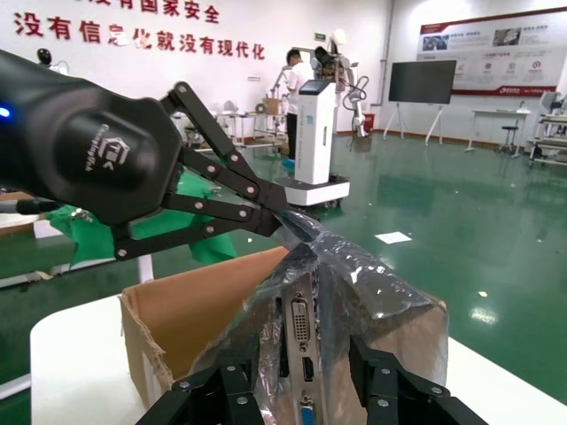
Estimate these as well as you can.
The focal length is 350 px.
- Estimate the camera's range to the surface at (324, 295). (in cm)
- It's roughly 17.2 cm from the lens.
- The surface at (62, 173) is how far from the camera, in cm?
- Its depth is about 17.8 cm.
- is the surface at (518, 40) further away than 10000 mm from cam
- no
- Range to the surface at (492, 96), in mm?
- Somewhere near 5825 mm.
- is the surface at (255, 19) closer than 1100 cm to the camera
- yes
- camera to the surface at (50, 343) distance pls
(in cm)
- About 57.3 cm.
